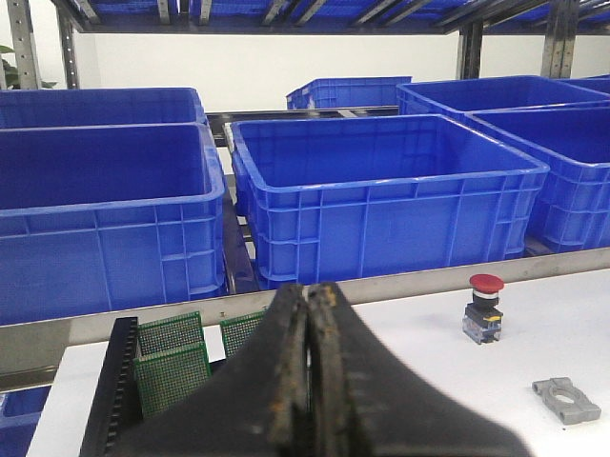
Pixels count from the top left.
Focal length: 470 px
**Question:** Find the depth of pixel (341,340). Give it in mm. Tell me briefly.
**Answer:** 90 mm, roughly.

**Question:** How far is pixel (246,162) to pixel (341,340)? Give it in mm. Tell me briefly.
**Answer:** Just about 577 mm.

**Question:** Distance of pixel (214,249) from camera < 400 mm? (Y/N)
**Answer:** N

